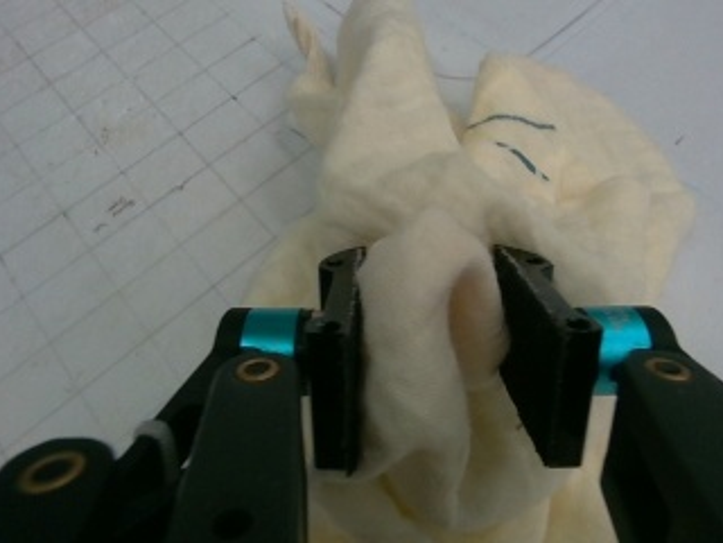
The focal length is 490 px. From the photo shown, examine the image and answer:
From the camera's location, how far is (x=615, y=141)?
0.135 meters

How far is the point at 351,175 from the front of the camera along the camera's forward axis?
0.353ft

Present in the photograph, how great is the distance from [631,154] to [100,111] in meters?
0.181

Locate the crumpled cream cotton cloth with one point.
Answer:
[443,204]

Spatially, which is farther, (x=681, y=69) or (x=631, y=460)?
(x=681, y=69)

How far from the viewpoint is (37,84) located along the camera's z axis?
0.193 metres

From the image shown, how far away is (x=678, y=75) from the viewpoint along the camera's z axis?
0.165 m

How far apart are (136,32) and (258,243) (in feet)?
0.378

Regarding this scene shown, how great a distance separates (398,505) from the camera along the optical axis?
0.091 metres

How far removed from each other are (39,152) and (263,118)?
0.267ft

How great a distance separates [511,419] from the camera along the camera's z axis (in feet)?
0.297

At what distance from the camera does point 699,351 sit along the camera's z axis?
0.417 ft

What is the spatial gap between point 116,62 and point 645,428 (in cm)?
21.4

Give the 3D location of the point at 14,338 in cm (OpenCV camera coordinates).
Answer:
(-10.3, 2.0, 14.9)

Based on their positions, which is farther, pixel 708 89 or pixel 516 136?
pixel 708 89

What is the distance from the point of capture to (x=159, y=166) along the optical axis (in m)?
0.170

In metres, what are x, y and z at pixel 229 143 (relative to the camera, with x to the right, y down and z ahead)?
(-0.046, -0.044, 0.172)

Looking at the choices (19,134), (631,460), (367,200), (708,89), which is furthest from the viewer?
(19,134)
